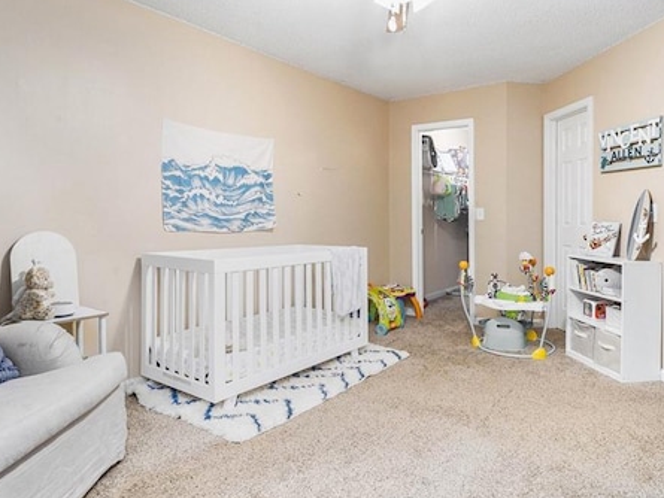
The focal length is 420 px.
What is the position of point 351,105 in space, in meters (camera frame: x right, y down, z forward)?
(0.21, -1.40, 4.04)

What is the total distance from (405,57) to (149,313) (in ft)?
8.43

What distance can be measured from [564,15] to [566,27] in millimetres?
186

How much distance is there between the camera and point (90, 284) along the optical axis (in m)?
2.48

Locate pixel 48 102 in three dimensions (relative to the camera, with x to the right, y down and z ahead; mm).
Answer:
(-1416, -749, 2314)

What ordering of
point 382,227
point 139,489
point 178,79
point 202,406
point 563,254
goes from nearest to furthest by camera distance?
1. point 139,489
2. point 202,406
3. point 178,79
4. point 563,254
5. point 382,227

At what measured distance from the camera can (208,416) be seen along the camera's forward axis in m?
2.18

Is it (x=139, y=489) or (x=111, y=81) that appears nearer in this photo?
(x=139, y=489)

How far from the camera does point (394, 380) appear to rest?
102 inches

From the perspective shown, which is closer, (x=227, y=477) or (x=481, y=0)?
(x=227, y=477)

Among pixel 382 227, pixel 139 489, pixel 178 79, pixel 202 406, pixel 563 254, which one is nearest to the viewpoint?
pixel 139 489

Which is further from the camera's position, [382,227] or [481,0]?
[382,227]

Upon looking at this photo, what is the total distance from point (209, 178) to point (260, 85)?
2.82ft

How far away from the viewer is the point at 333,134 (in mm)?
3865

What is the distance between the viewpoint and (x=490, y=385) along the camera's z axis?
2.43 metres

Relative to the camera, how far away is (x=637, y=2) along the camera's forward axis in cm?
218

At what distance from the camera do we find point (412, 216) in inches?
171

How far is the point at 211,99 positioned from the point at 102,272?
131 cm

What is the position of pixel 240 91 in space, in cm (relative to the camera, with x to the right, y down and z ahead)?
(-64, -114, 312)

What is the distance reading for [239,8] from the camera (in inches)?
100

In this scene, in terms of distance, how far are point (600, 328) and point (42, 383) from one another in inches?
115

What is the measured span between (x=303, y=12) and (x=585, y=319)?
2.74m

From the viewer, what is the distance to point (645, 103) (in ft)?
8.08
